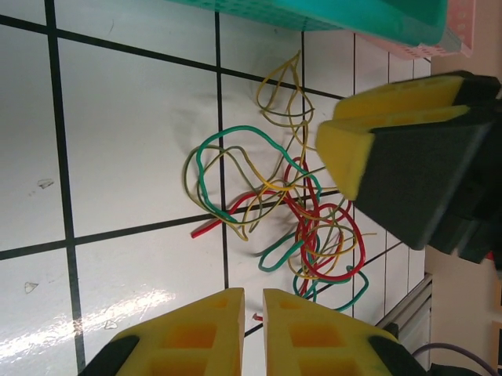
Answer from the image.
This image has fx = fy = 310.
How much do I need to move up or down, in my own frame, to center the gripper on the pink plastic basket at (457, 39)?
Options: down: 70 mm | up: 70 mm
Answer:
up: 70 mm
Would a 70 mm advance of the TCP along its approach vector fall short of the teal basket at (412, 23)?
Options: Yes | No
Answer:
Yes
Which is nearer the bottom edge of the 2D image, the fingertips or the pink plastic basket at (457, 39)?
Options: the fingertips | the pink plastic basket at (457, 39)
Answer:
the fingertips
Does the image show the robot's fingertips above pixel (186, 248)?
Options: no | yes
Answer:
no
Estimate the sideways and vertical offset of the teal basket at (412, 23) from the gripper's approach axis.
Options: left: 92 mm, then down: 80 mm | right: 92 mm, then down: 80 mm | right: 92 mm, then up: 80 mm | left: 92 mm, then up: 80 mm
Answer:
right: 92 mm, then up: 80 mm
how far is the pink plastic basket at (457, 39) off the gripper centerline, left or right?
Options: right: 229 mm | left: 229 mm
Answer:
right: 229 mm
